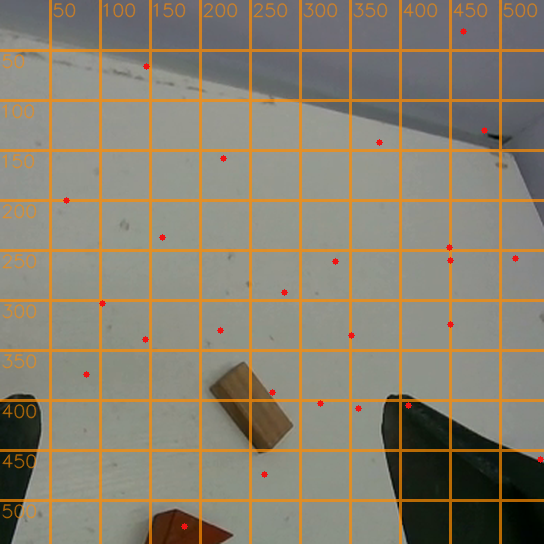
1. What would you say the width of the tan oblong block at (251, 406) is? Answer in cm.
3.2
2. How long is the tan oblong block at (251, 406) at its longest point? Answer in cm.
6.1
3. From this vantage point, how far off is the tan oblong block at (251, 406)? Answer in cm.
40.5
